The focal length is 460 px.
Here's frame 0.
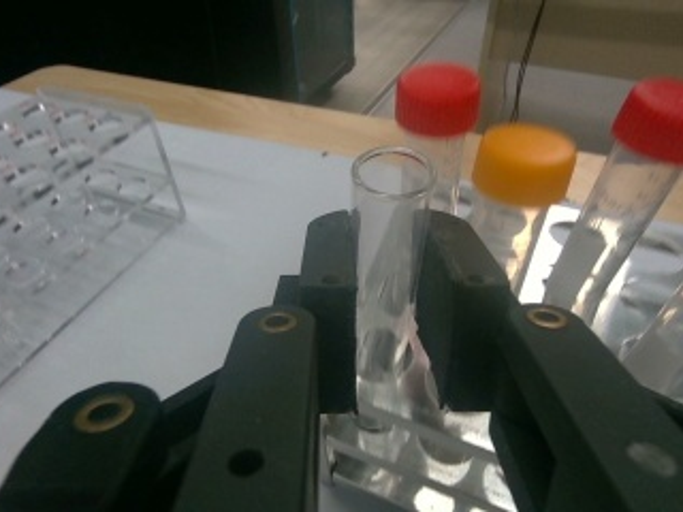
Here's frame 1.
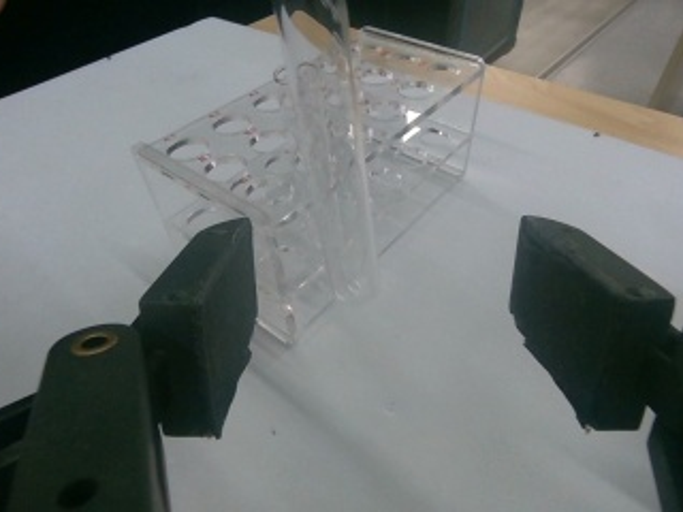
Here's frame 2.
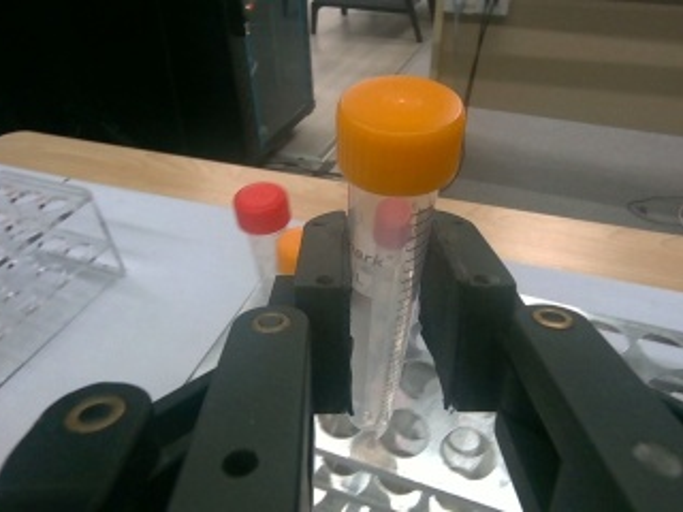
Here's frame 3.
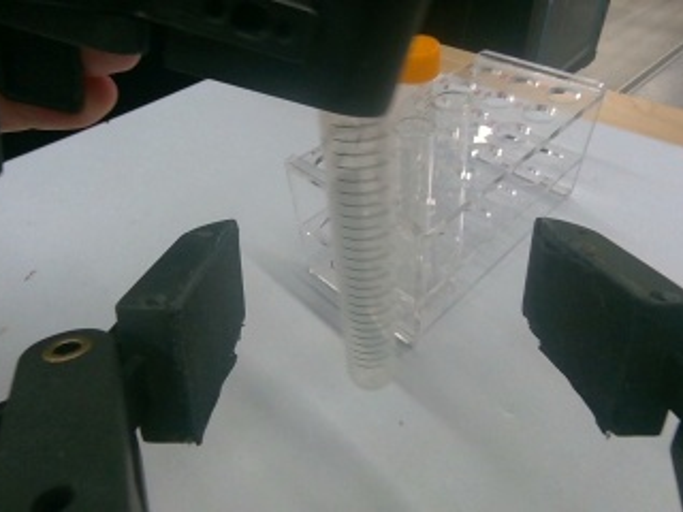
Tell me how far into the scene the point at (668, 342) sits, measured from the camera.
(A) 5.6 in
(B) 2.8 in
(B)
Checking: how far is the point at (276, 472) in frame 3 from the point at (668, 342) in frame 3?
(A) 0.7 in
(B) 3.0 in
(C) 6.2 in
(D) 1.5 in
(C)
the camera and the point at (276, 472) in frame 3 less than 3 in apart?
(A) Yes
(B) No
(B)
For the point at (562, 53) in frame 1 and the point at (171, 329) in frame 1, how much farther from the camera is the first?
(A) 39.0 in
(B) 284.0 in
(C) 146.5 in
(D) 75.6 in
(D)
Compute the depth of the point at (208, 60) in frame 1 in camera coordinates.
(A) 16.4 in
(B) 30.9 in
(A)
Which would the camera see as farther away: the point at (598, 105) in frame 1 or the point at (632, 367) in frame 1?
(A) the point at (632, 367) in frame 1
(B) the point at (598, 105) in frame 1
(B)
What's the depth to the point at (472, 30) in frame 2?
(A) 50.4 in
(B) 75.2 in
(A)
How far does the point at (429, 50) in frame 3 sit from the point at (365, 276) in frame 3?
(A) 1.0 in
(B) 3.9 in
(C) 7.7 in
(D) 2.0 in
(B)
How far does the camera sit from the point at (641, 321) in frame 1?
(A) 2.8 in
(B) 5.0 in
(A)
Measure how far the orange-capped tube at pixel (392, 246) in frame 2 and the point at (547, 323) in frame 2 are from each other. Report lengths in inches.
1.1 in
